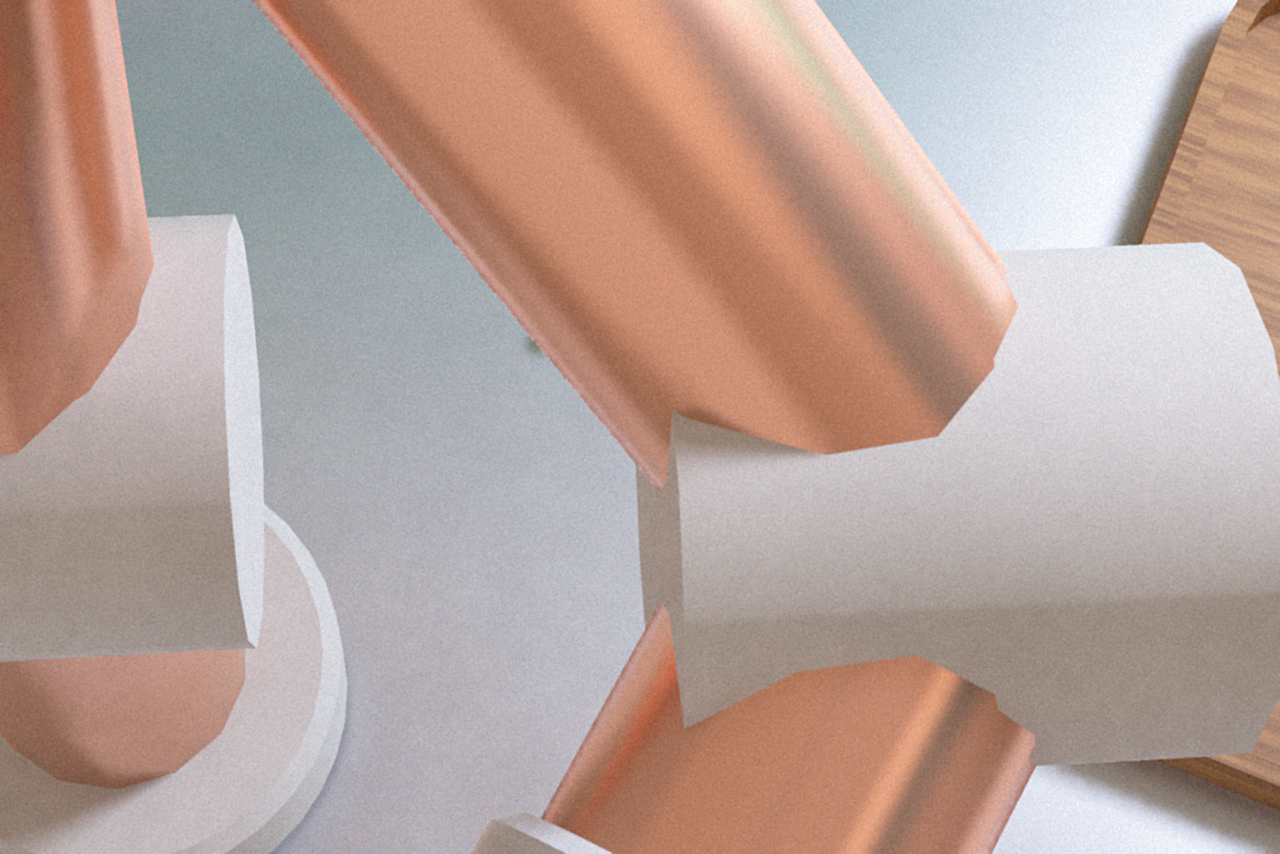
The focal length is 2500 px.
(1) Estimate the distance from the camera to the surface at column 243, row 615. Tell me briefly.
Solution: Around 17 inches.
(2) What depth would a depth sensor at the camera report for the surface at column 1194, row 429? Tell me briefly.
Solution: Roughly 14 inches.
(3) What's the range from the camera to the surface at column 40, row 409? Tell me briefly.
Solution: Depth: 16 inches.
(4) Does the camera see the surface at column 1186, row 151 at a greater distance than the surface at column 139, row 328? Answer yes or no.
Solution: Yes
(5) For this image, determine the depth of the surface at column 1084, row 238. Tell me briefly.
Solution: Roughly 27 inches.
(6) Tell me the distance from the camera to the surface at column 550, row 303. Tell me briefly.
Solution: Approximately 13 inches.
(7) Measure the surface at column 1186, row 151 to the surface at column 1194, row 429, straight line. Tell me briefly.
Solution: Around 13 inches.
